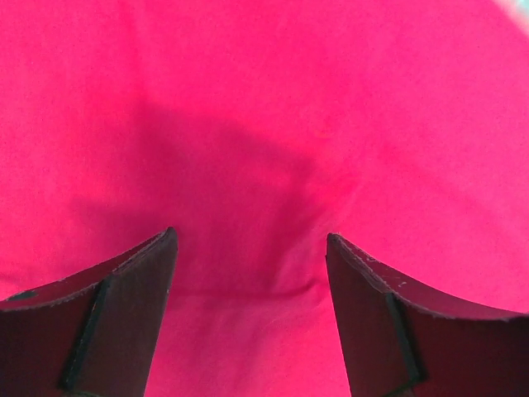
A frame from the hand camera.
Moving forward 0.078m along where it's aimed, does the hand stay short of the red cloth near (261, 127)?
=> No
